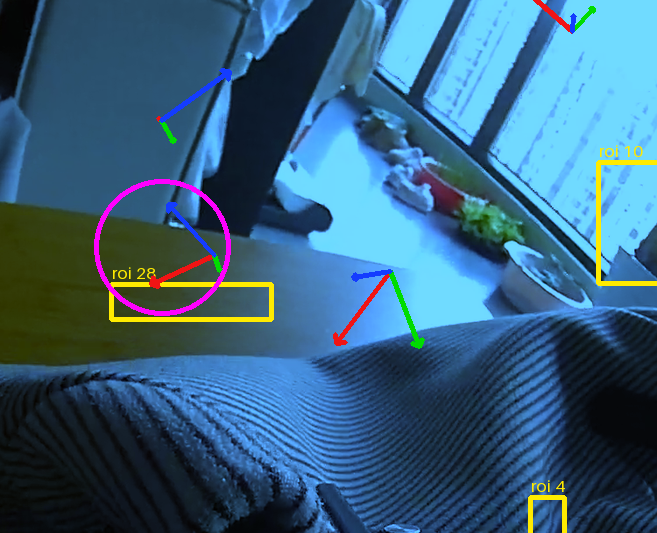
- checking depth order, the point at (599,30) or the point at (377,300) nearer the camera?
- the point at (377,300)
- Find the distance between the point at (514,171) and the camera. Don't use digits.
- ten feet
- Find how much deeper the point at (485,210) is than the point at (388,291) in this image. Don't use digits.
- seven feet
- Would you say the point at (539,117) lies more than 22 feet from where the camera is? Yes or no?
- no
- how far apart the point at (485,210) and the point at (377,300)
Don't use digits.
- seven feet
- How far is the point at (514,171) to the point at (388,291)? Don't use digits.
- nine feet
